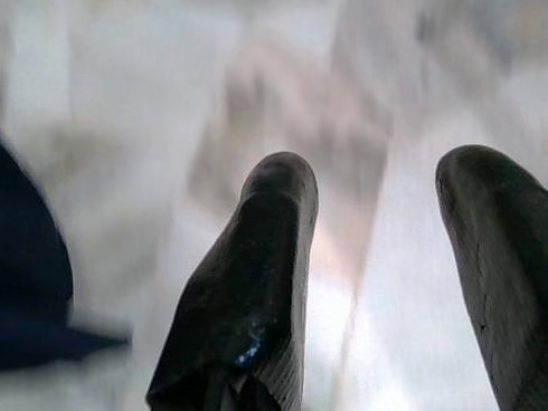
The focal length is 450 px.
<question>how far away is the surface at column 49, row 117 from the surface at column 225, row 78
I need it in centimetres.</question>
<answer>Somewhere around 32.3 cm.</answer>
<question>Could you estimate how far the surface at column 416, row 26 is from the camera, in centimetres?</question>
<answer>Somewhere near 82.5 cm.</answer>
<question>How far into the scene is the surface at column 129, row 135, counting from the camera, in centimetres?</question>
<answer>Roughly 81.4 cm from the viewpoint.</answer>
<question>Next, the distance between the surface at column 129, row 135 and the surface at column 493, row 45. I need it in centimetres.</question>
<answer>They're about 69.9 cm apart.</answer>
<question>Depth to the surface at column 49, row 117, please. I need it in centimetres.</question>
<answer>The camera is 82.8 cm from the surface at column 49, row 117.</answer>
